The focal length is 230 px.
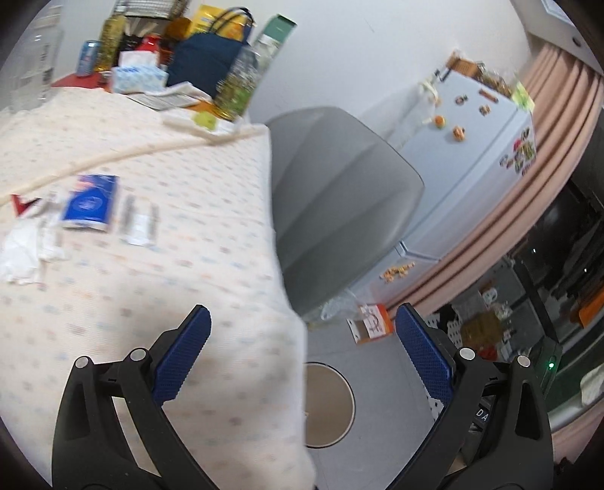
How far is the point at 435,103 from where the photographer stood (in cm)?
81.1

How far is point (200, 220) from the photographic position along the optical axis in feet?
0.814

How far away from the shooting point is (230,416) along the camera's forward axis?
0.436 feet

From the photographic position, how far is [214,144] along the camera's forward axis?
1.231 ft

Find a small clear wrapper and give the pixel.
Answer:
(138, 222)

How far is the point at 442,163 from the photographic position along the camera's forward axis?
81.2 centimetres

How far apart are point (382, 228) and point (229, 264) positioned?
1.091 ft

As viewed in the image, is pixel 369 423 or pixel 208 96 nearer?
pixel 208 96

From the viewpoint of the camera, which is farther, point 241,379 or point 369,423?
point 369,423

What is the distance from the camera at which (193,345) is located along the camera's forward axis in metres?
0.088

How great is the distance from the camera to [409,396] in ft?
3.659

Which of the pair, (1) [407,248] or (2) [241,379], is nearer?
(2) [241,379]

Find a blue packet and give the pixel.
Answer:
(91,204)

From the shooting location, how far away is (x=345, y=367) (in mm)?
1069

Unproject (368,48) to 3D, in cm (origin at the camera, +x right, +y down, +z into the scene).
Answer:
(29.0, -83.8, 71.8)

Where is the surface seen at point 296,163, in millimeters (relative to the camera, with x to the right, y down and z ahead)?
(-13, -213, 607)

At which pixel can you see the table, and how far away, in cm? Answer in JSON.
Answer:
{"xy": [196, 271], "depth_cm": 20.5}

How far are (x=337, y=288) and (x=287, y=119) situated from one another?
459mm

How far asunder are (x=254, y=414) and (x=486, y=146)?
1043mm

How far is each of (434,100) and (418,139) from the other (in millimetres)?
226
